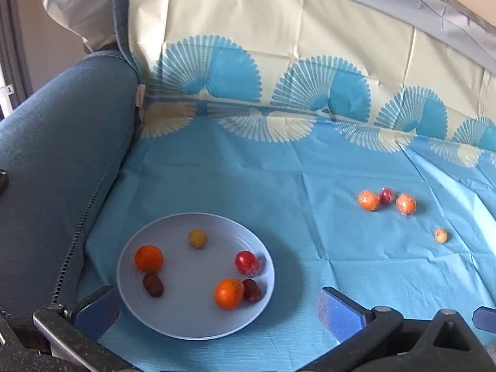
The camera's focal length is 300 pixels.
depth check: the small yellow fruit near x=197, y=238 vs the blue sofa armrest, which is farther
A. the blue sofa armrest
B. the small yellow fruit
B. the small yellow fruit
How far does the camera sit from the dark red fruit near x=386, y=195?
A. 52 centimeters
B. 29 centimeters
A. 52 centimeters
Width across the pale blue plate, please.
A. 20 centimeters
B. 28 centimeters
A. 20 centimeters
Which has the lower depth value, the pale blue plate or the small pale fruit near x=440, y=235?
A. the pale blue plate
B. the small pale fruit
A. the pale blue plate
